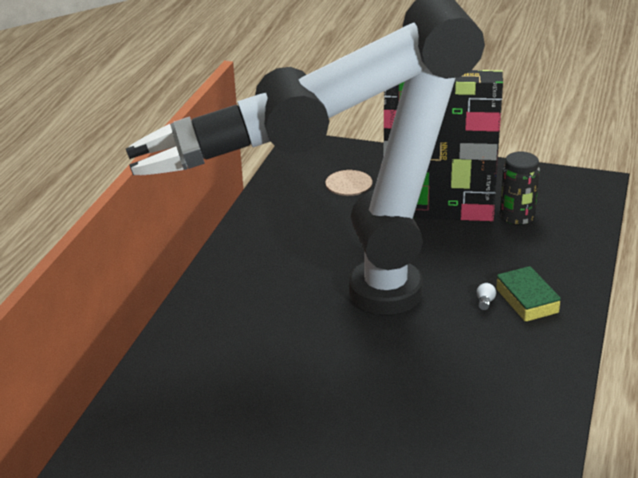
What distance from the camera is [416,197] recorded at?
164.2 centimetres

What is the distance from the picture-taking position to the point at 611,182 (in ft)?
6.683

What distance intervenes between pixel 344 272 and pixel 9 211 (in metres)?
1.667

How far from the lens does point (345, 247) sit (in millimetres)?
1884

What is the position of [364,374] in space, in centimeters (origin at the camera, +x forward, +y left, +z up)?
(160.4, -6.9, -20.2)

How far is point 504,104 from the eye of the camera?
3.653 metres

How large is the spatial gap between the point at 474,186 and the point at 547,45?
2311 millimetres

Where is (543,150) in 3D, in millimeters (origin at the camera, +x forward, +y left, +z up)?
(3381, -708, 278)

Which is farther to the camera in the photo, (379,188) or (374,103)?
(374,103)

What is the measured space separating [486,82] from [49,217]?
68.33 inches

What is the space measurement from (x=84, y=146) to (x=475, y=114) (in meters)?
1.965

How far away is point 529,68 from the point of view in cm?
388.2

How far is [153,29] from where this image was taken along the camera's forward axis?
14.069 ft

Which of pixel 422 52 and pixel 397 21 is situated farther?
pixel 397 21

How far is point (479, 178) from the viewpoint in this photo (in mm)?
1893

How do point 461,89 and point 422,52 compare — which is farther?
point 461,89

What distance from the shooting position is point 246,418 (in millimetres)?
1532
